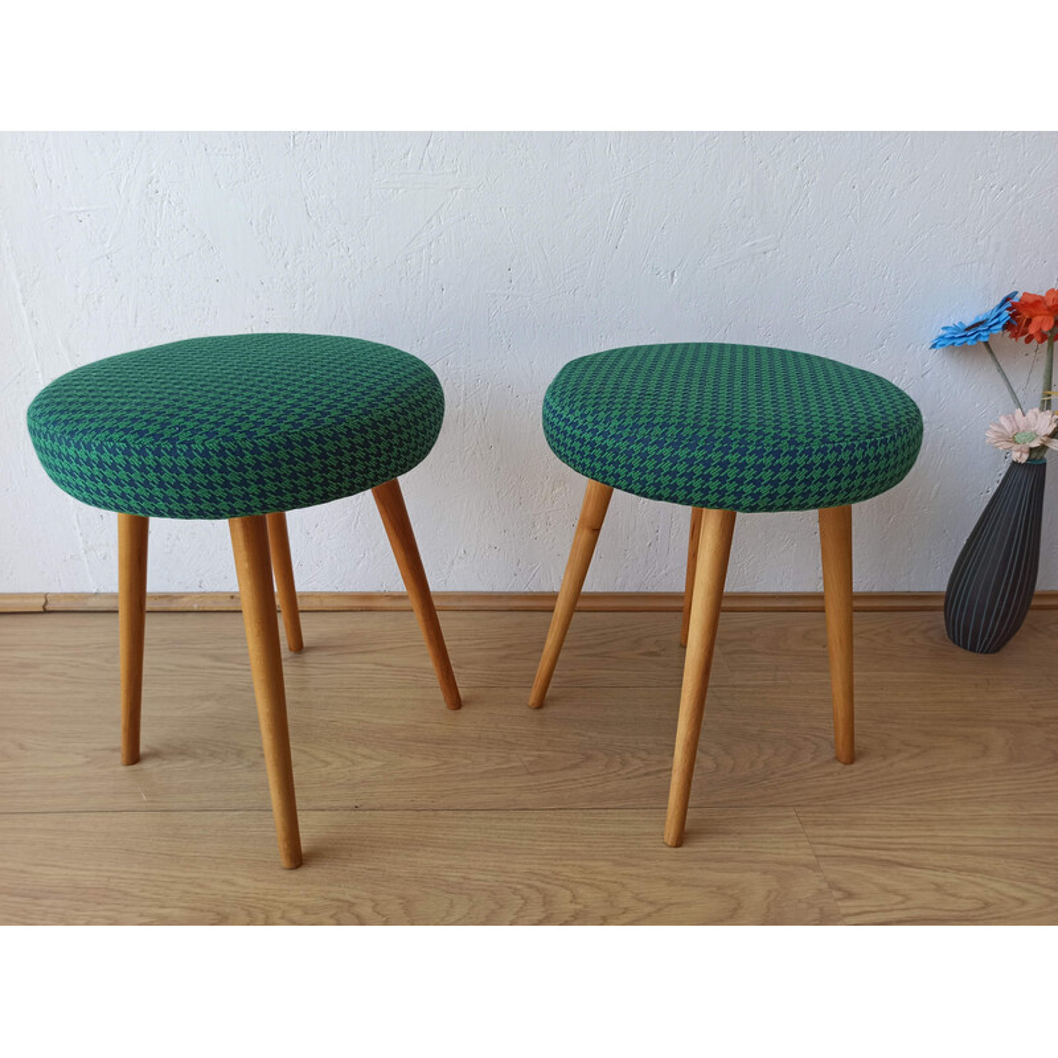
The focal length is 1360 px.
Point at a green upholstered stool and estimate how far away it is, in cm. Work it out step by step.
Location: (242, 478)
Edges: (191, 343), (298, 862)
Size in the image = sqrt((298 - 191)**2 + (862 - 343)**2) = 530 px
Real size ~ 43.6 cm
Distance from the camera = focal length * real size / size in the image = 1360 * 43.6 / 530 = 111.9 cm
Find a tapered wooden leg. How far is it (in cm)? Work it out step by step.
Location: (266, 676)
Edges: (247, 520), (292, 866)
Size in the image = sqrt((292 - 247)**2 + (866 - 520)**2) = 349 px
Real size ~ 29.8 cm
Distance from the camera = focal length * real size / size in the image = 1360 * 29.8 / 349 = 116.1 cm
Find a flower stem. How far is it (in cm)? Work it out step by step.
Location: (1004, 373)
Edges: (985, 339), (1024, 410)
Size in the image = sqrt((1024 - 985)**2 + (410 - 339)**2) = 81 px
Real size ~ 8.7 cm
Distance from the camera = focal length * real size / size in the image = 1360 * 8.7 / 81 = 146.1 cm
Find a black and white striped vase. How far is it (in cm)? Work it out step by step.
Location: (997, 564)
Edges: (970, 650), (1033, 460)
Size in the image = sqrt((1033 - 970)**2 + (650 - 460)**2) = 200 px
Real size ~ 21.4 cm
Distance from the camera = focal length * real size / size in the image = 1360 * 21.4 / 200 = 145.5 cm
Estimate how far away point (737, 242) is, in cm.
141.7
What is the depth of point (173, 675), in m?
1.465
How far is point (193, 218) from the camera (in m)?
1.413
